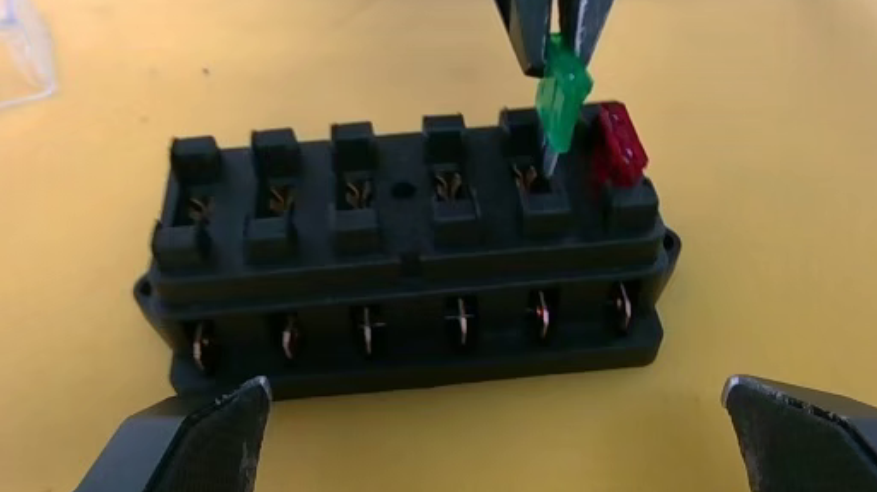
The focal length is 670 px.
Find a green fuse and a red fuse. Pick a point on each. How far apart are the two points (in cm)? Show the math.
Green fuse: at (565, 86), depth ≈ 10.6 cm
Red fuse: at (618, 159), depth ≈ 11.2 cm
Difference across the image ≈ 1.4 cm
Depth difference = 11.2 - 10.6 = 0.6 cm
Straight-line distance = √(difference across the image² + depth difference²) = √(1.4² + 0.6²) = 1.5 cm
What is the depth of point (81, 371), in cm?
13.3
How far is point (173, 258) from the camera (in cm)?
11.1
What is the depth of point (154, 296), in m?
0.12
